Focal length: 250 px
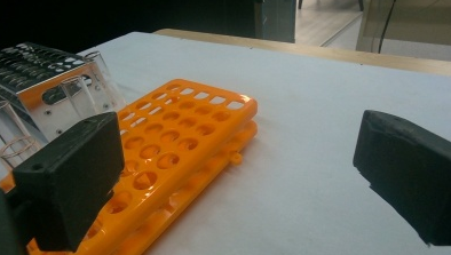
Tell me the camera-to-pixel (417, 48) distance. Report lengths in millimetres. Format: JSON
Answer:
{"result_mm": 1918}
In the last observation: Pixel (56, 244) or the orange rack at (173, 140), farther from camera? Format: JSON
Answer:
{"result": "orange rack at (173, 140)"}
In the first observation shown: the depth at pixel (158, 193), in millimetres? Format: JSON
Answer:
{"result_mm": 171}
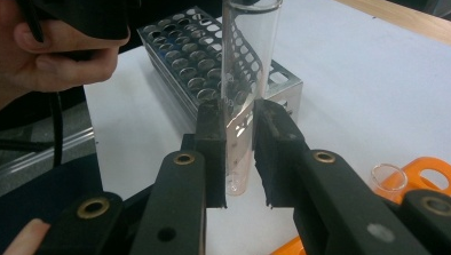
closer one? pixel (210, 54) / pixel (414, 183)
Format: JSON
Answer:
{"result": "pixel (414, 183)"}
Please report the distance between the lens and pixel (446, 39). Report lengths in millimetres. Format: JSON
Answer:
{"result_mm": 396}
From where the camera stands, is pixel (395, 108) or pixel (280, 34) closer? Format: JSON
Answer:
{"result": "pixel (395, 108)"}
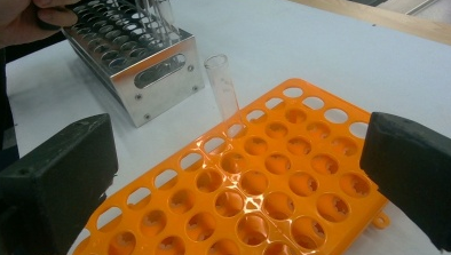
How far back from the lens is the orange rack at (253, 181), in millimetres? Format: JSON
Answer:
{"result_mm": 173}
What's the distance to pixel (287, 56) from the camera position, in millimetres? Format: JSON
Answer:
{"result_mm": 350}
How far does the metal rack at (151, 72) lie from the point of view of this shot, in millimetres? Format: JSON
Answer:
{"result_mm": 273}
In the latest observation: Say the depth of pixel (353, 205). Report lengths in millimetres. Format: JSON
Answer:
{"result_mm": 151}
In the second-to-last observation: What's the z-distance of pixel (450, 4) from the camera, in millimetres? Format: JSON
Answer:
{"result_mm": 1367}
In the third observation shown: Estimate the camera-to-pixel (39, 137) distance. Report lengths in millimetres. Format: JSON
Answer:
{"result_mm": 299}
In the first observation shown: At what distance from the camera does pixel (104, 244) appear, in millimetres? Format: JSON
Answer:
{"result_mm": 146}
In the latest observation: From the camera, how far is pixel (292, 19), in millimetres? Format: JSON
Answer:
{"result_mm": 425}
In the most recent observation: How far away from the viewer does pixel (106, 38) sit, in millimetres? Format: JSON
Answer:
{"result_mm": 296}
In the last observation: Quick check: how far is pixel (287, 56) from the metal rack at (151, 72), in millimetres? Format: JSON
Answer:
{"result_mm": 191}
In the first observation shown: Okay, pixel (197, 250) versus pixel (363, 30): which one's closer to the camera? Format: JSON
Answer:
{"result": "pixel (197, 250)"}
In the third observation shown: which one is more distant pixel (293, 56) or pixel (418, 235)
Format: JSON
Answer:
{"result": "pixel (293, 56)"}
